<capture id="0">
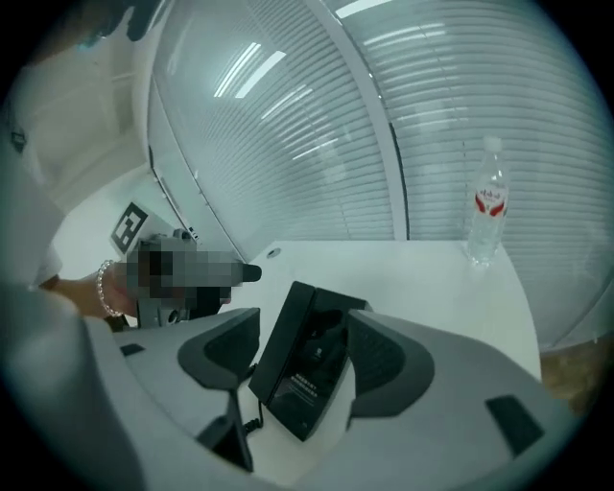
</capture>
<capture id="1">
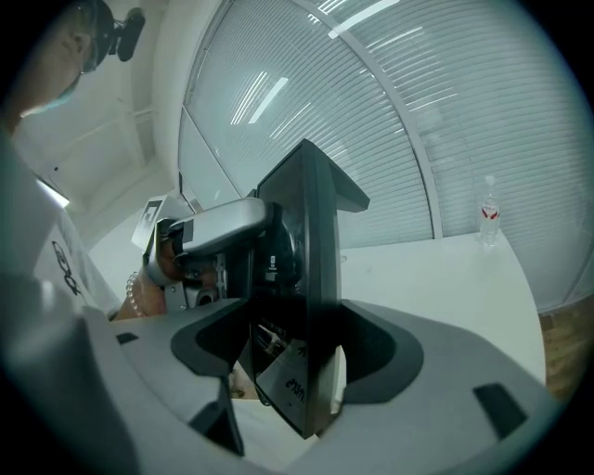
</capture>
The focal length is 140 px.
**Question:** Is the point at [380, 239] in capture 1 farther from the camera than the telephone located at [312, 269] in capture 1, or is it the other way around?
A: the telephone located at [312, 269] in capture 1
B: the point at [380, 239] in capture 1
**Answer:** B: the point at [380, 239] in capture 1

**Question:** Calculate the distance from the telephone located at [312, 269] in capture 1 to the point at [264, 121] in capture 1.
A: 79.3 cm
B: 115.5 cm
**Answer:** A: 79.3 cm

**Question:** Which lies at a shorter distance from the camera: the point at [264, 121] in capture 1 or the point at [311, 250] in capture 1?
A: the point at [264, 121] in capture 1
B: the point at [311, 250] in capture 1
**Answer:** B: the point at [311, 250] in capture 1

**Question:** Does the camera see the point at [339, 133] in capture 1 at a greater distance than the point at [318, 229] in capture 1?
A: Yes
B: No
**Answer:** A: Yes

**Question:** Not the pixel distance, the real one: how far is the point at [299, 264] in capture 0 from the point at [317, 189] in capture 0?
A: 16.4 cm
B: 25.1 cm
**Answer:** B: 25.1 cm

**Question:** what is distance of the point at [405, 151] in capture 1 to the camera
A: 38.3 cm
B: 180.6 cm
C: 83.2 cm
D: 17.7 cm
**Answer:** A: 38.3 cm

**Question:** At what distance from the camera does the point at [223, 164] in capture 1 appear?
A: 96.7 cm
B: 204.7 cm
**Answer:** A: 96.7 cm

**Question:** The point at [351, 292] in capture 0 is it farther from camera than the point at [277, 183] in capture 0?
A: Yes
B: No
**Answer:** B: No

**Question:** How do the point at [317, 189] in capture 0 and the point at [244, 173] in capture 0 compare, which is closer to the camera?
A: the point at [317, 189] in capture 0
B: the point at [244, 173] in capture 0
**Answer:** A: the point at [317, 189] in capture 0

